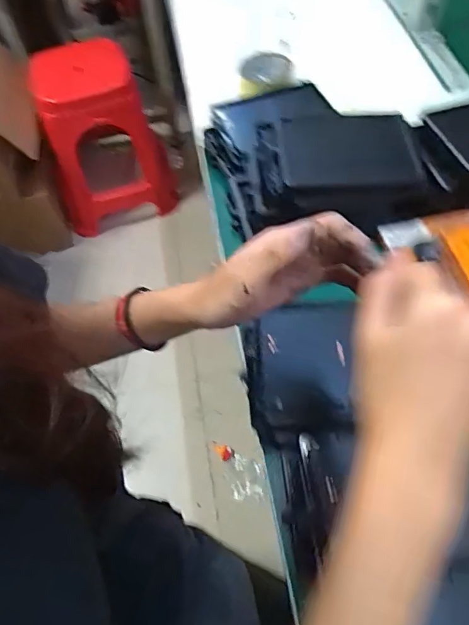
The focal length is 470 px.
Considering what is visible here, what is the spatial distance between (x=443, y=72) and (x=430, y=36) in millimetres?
72

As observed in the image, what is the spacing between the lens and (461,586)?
1.179 ft

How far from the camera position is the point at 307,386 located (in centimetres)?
46.4

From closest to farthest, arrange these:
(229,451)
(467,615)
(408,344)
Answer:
(408,344)
(467,615)
(229,451)

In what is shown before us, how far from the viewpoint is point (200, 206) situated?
5.483 feet

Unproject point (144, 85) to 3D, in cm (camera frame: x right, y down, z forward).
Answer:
(-39.2, -99.1, 206.3)

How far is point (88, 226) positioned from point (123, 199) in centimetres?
16.0

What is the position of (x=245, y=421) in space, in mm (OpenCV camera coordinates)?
(29, 288, 1253)

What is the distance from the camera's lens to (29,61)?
1369mm

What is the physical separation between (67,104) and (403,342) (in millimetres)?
1385

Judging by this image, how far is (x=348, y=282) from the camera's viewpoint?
0.356 m

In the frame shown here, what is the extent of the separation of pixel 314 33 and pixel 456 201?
0.492 meters

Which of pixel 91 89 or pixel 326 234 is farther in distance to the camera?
pixel 91 89

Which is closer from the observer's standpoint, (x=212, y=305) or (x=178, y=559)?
(x=212, y=305)

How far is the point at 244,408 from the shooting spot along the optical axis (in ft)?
4.155

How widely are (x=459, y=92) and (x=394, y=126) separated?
32.0cm

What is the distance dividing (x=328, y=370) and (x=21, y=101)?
128.0 cm

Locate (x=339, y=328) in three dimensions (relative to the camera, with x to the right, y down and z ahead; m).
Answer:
(0.109, 0.017, 0.491)

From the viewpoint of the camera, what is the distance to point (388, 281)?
26.4 centimetres

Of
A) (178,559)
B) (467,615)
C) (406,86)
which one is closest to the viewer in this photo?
(467,615)

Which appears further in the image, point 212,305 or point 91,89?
point 91,89

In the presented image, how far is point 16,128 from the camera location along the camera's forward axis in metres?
1.286

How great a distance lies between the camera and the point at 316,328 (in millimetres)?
492
